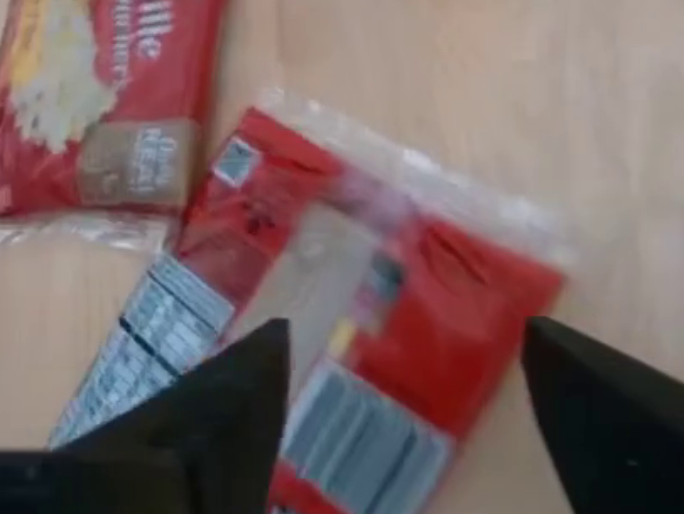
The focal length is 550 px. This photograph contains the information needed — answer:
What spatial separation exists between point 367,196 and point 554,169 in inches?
1.96

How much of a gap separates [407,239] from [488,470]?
0.06 m

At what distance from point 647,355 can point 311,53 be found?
125mm

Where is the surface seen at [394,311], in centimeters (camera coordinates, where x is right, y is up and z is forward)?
(1.4, -1.4, 14.2)

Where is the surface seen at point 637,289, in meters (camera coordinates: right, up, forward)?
(0.068, -0.008, 0.124)

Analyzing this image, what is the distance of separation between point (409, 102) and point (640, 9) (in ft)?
0.21

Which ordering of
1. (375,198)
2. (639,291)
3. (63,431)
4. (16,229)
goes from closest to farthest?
1. (639,291)
2. (375,198)
3. (63,431)
4. (16,229)

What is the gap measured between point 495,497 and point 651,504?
65 millimetres

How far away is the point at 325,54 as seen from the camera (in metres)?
0.17

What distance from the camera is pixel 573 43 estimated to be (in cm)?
14.0

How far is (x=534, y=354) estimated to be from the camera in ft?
0.33

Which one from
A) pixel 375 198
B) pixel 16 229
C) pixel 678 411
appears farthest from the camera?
pixel 16 229

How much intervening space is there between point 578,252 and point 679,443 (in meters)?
0.07

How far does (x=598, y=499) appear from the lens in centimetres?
7.9

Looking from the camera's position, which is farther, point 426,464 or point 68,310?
point 68,310

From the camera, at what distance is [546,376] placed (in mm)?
94

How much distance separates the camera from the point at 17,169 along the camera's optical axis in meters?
0.19

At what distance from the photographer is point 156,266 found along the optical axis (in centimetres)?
17.3

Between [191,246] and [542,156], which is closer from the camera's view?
[542,156]

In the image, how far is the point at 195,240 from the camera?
16.8 cm

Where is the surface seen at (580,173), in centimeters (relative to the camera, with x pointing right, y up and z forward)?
(5.9, 2.1, 13.4)

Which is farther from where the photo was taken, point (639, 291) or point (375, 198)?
point (375, 198)

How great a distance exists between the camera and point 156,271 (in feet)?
0.56
